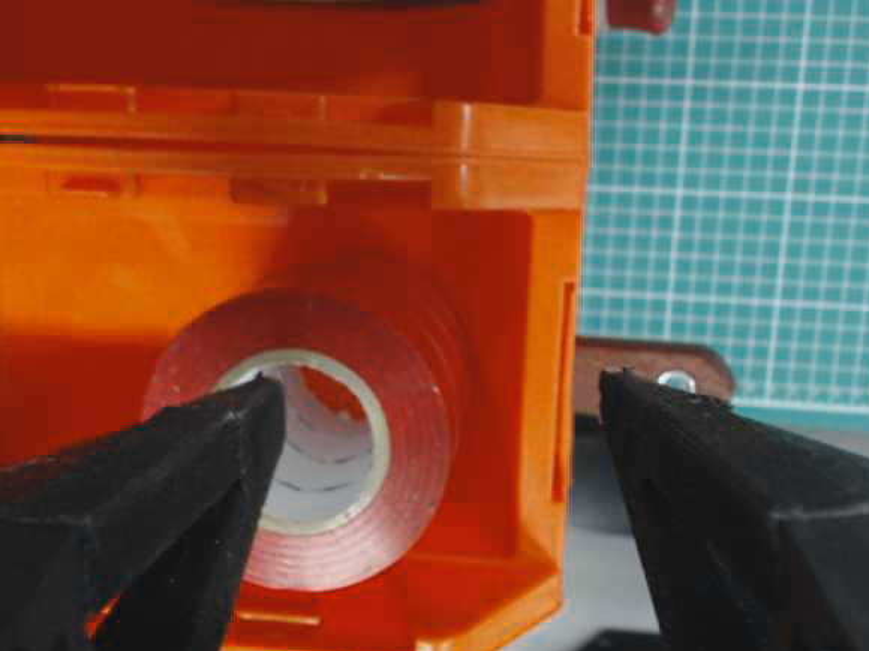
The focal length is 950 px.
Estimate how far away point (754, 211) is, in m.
0.452
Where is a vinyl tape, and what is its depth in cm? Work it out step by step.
Location: (354, 497)
Opposite edges: (231, 300), (394, 562)
Size in pixels = √((394 - 231)² + (562 - 300)²) = 309 px
Physical size ≈ 6.0 cm
Depth = focal length · physical size / size in pixels = 950 · 6.0 / 309 = 18.4 cm
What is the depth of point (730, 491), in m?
0.103
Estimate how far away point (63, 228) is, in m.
0.251
